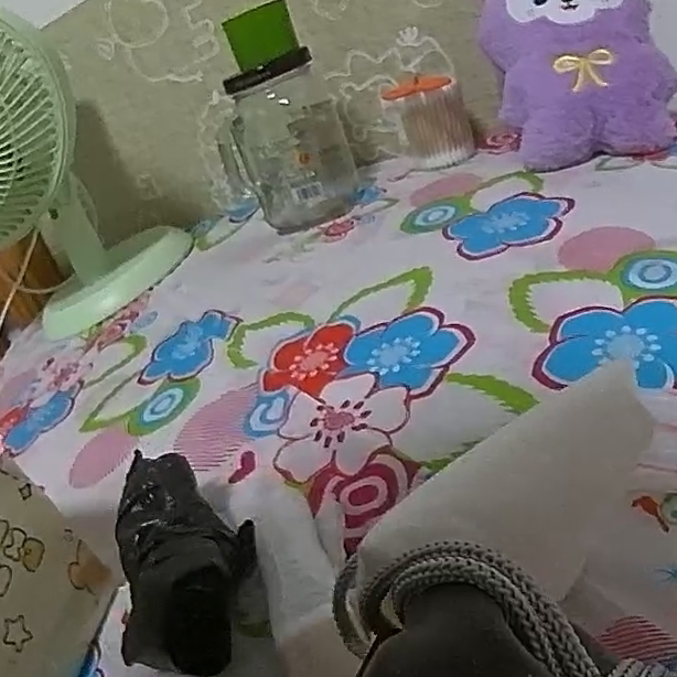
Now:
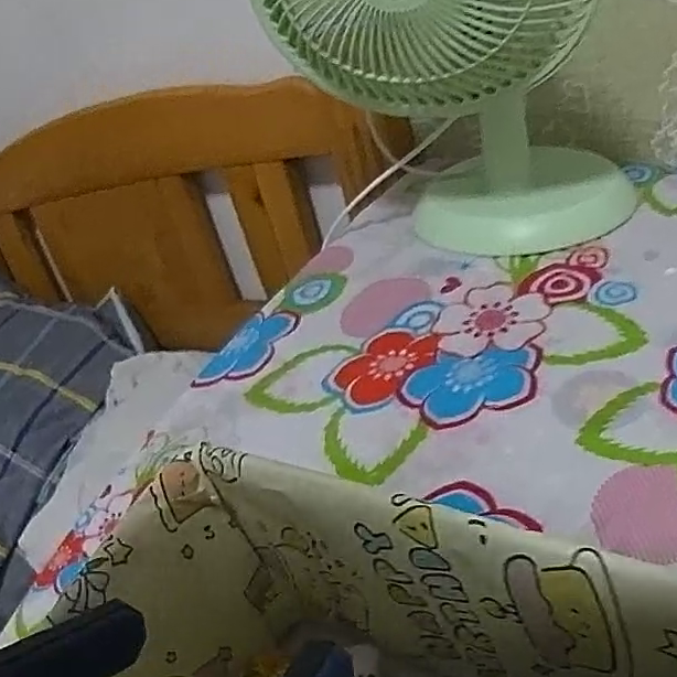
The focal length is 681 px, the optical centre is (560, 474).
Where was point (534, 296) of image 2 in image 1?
[93, 348]
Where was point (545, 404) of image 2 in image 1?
[72, 414]
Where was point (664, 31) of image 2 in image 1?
[185, 106]
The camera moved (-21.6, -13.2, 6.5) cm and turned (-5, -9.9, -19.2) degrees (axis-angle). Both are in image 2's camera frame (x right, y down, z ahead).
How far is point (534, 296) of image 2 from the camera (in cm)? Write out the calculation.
Match in image 1: (93, 348)
Lens distortion: too large to triangulate
Depth by eye ≈ 41.4 cm
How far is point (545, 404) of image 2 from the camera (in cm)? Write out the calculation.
Match in image 1: (72, 414)
Lens distortion: too large to triangulate
Depth by eye ≈ 34.3 cm
